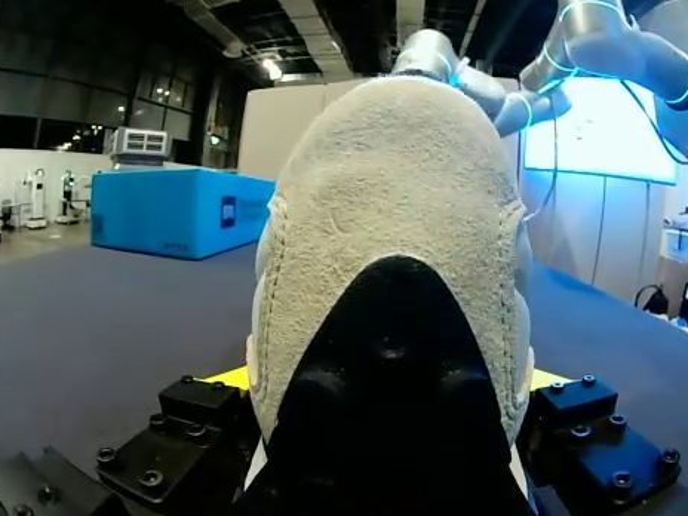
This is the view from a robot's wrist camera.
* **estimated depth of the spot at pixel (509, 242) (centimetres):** 7.4
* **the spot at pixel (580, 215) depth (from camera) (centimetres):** 182.7
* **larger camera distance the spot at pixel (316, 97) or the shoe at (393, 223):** spot at pixel (316, 97)
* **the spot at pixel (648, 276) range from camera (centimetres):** 156.4
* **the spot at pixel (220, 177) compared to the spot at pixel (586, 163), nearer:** spot at pixel (220, 177)
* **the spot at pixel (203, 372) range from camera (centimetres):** 16.7
